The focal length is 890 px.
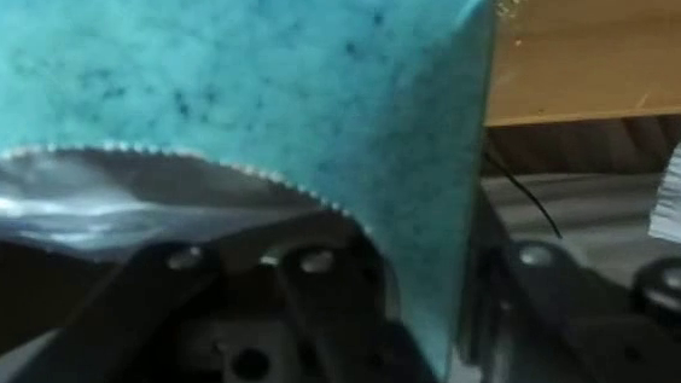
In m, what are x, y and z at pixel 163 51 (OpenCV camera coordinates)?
(-0.023, -0.018, 0.111)

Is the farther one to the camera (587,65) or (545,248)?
(587,65)

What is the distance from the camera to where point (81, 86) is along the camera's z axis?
11.3 centimetres

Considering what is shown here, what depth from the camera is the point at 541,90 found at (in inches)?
12.32

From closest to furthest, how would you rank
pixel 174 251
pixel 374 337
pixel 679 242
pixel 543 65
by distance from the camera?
pixel 374 337 → pixel 174 251 → pixel 543 65 → pixel 679 242

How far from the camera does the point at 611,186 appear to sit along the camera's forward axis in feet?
2.242

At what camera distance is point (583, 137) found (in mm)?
759

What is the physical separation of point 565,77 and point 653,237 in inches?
13.92

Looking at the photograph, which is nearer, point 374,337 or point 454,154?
point 374,337

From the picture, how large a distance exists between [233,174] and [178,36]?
0.023m

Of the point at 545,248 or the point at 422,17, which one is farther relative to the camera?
the point at 545,248

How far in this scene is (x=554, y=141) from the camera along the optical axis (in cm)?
75.2

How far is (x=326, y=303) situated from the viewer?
0.116 meters

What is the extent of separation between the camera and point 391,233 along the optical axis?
0.132 meters

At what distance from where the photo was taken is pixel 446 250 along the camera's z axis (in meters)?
0.136

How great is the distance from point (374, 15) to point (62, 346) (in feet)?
0.183

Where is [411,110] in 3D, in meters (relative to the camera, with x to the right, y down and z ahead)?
(0.009, -0.011, 0.120)

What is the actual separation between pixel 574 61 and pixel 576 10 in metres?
0.019

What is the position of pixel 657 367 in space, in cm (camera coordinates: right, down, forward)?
(3.4, 1.9, 10.1)

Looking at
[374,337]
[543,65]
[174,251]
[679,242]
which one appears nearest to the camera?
[374,337]

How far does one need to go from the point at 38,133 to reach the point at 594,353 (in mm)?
74

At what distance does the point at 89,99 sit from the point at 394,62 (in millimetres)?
40

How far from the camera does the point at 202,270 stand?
0.121m
